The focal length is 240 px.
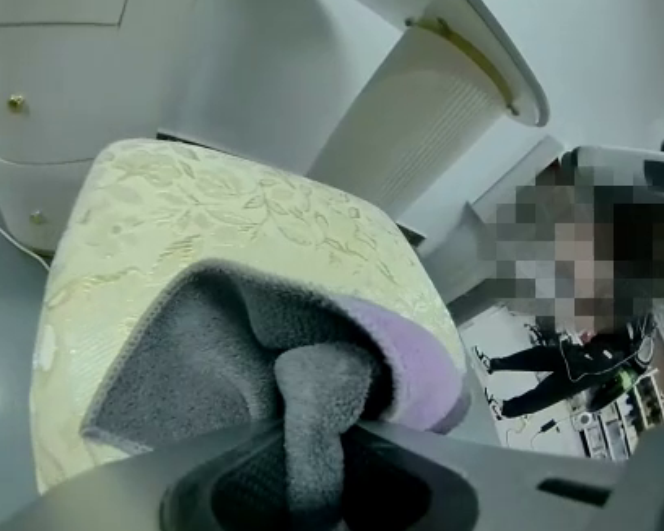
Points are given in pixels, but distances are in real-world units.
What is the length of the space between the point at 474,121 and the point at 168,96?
858 mm

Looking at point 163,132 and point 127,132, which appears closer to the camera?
point 127,132

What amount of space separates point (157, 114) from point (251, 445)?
24.13 inches

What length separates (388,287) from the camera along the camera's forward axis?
214mm

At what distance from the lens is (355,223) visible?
0.839 ft

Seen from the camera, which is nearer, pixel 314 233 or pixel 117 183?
pixel 117 183

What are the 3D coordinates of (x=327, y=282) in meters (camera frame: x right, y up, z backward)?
(-0.003, -0.012, -0.172)

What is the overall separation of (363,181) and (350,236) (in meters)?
0.381

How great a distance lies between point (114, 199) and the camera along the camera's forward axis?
4.63 inches

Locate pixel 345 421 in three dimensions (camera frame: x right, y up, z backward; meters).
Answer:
(0.006, -0.057, -0.080)

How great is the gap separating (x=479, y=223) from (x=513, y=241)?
64.8 cm

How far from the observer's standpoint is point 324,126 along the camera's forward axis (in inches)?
34.59

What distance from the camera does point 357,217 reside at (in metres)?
0.270

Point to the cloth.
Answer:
(256, 359)

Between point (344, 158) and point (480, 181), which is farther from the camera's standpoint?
point (480, 181)

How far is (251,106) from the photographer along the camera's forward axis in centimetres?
74.8

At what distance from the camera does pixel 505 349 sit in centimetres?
230.2

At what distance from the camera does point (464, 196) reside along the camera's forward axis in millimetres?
1356
